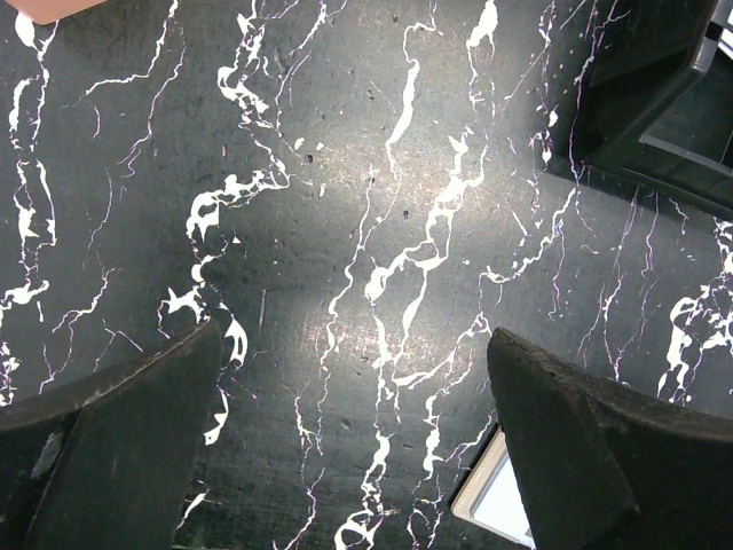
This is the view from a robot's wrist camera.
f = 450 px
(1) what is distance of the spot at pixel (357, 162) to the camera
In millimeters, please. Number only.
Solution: 258
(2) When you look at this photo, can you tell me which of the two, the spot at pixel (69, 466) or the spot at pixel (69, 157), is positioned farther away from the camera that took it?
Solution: spot at pixel (69, 157)
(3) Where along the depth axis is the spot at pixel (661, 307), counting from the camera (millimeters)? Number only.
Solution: 303
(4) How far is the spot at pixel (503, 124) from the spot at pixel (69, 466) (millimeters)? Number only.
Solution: 267
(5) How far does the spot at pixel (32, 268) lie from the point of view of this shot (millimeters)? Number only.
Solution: 239
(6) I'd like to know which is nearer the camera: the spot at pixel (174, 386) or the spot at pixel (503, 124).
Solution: spot at pixel (174, 386)
